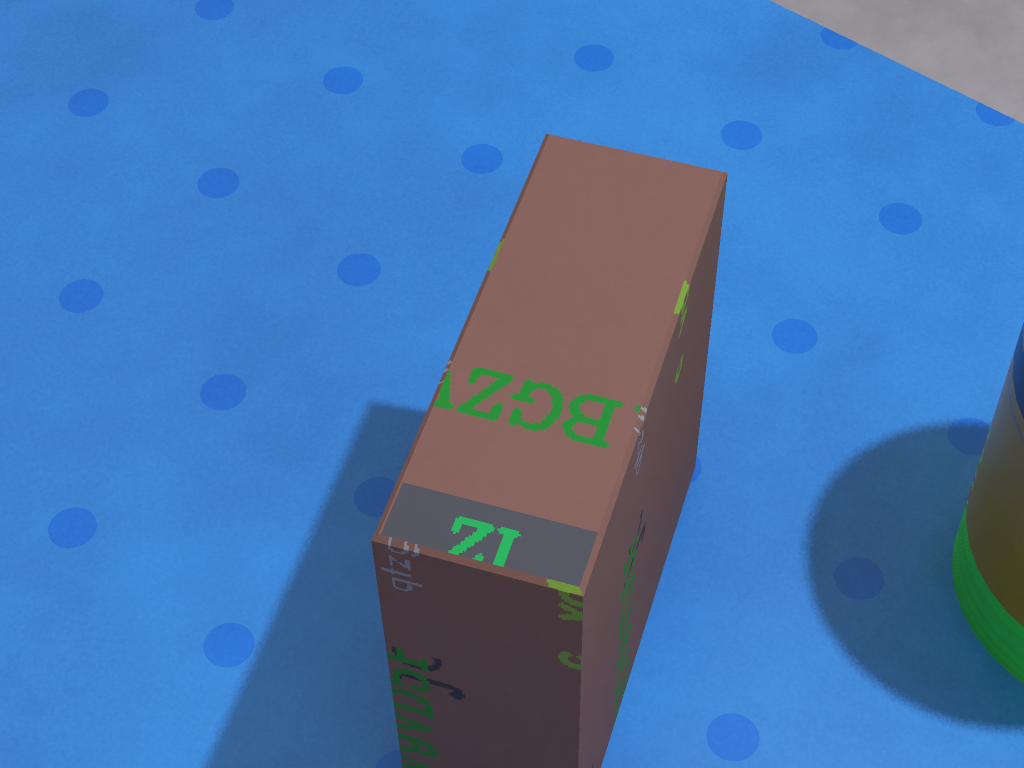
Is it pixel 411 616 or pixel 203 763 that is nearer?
pixel 411 616

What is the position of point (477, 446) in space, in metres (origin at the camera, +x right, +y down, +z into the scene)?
(-0.005, 0.009, 0.258)

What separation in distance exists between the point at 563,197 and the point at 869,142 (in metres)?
0.141

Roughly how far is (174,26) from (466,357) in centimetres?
19.7

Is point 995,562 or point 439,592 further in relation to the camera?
point 995,562

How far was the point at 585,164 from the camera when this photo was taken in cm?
29.0

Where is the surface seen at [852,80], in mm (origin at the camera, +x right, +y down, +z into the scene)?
(76, -68, 418)

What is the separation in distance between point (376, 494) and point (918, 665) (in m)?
0.104

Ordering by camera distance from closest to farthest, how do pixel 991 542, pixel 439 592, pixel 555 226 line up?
pixel 439 592 < pixel 555 226 < pixel 991 542

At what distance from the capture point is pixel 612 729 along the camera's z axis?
12.56 inches

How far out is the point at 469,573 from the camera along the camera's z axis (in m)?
0.248

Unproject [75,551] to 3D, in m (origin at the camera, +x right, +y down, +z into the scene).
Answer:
(-0.081, 0.031, 0.344)

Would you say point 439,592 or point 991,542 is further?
point 991,542

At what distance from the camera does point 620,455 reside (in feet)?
0.841

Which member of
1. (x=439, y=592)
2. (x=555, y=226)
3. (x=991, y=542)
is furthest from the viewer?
(x=991, y=542)

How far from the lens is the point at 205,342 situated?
37.4 centimetres

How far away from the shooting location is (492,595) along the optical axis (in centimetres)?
25.1

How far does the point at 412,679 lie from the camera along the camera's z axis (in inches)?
10.92

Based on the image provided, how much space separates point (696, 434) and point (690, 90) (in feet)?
0.351

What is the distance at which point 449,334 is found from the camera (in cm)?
37.5

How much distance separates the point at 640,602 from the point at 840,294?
97 millimetres

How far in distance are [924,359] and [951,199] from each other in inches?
1.76

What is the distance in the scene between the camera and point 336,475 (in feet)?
1.161
